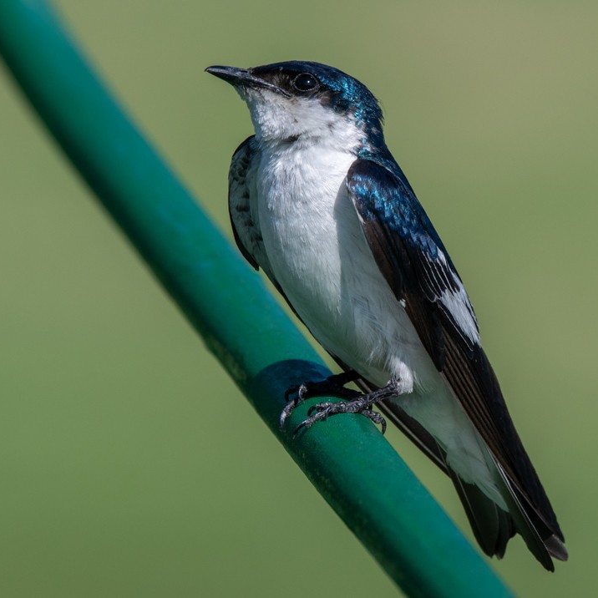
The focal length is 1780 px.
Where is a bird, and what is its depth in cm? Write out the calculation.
Position in the image: (377, 290)
Edge pixels: (251, 68), (548, 570)
Apparent size = sqrt((548 - 251)^2 + (570 - 68)^2) = 583 px
Actual size ≈ 13.0 cm
Depth = focal length * actual size / apparent size = 1780 * 13.0 / 583 = 39.7 cm
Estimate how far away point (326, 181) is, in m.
0.385
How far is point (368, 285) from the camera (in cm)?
39.6
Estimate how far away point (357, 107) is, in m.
0.400
